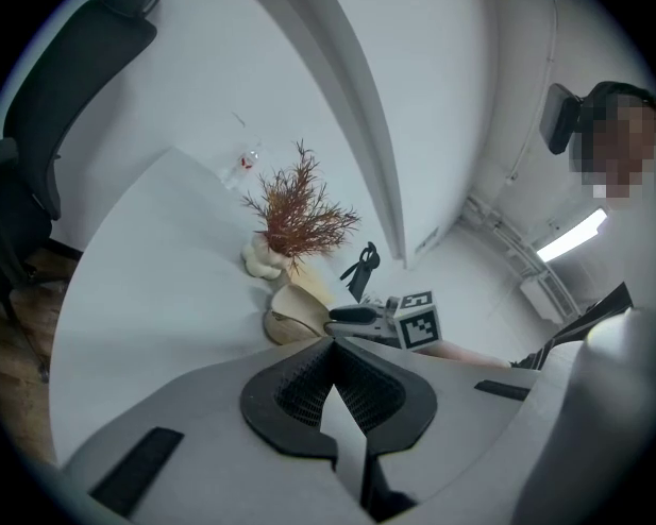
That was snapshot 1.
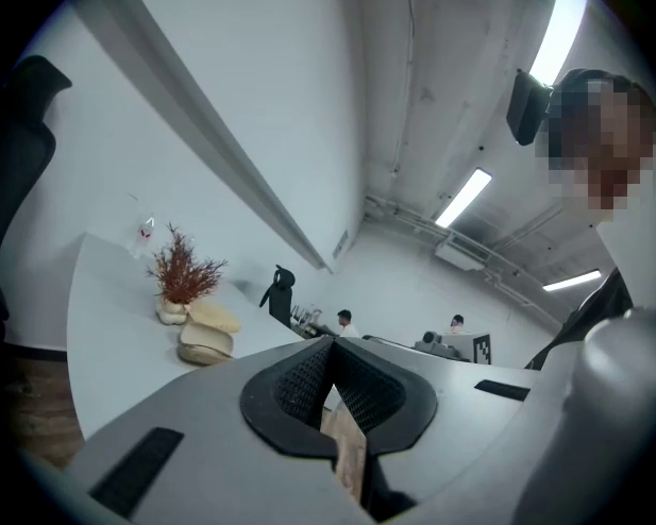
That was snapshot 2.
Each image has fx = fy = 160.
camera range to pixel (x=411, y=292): 125 inches
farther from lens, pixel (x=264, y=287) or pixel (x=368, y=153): pixel (x=368, y=153)
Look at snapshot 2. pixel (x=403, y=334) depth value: 118 inches
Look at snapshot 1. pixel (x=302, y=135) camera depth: 24 inches
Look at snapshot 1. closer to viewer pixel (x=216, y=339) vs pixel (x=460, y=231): pixel (x=216, y=339)
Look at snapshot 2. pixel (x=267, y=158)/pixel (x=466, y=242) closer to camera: pixel (x=267, y=158)
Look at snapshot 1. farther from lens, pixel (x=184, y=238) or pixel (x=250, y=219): pixel (x=250, y=219)
